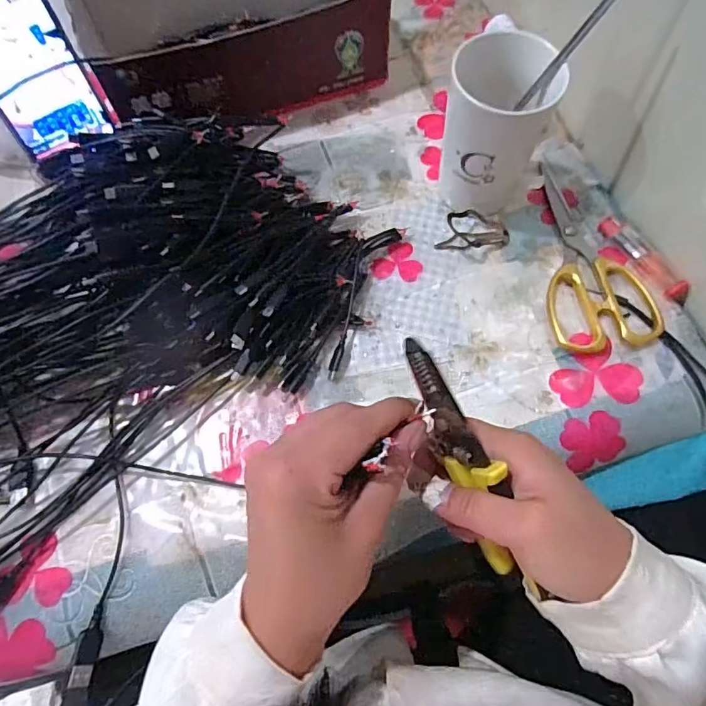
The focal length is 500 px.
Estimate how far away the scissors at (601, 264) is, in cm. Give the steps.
Edges: (543, 182), (664, 330)
True span across the view ≈ 16.0 cm
Span in the image = √((664 − 543)² + (330 − 182)²) = 191 px
Depth = focal length × true span / span in the image = 500 × 16.0 / 191 = 41.9 cm
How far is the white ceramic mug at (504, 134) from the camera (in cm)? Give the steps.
Edges: (514, 27), (485, 215)
True span across the view ≈ 15.0 cm
Span in the image = √((514 − 485)² + (215 − 27)²) = 190 px
Depth = focal length × true span / span in the image = 500 × 15.0 / 190 = 39.5 cm
